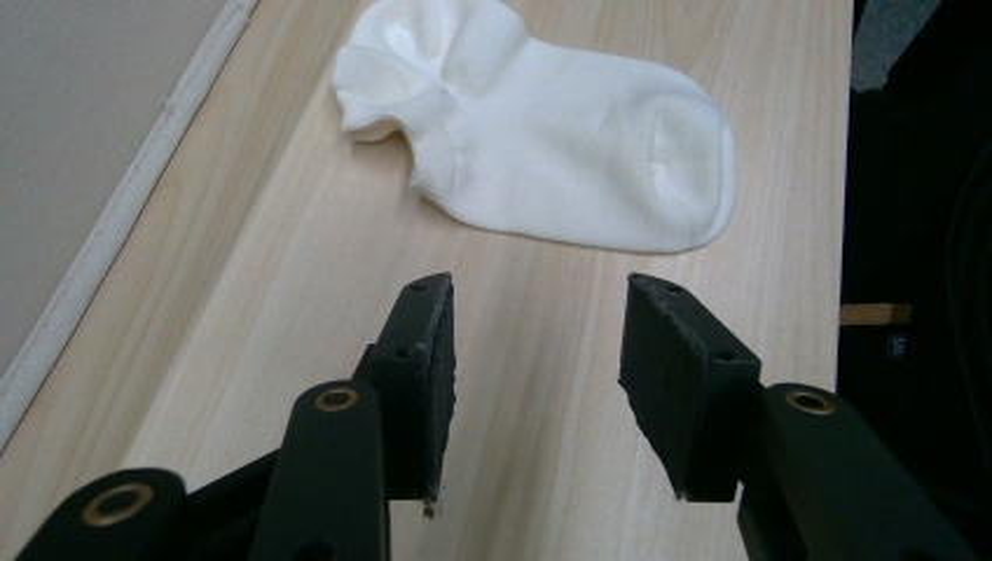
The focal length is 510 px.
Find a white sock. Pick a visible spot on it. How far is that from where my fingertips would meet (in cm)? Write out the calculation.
Where the fingertips would meet: pixel (539, 314), depth ~ 11.4 cm
White sock: pixel (574, 141), depth ~ 18.7 cm
Ahead = object depth - fingertip depth = 18.7 - 11.4 = 7.3 cm
Right of the fingertips ~ 1.9 cm
Down from the fingertips ~ -5.9 cm
Distance = sqrt(ahead**2 + right**2 + down**2) = sqrt(7.3**2 + 1.9**2 + (-5.9)**2) = 9.6 cm
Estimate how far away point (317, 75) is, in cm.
19.7
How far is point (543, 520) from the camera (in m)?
0.150
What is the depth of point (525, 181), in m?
0.183
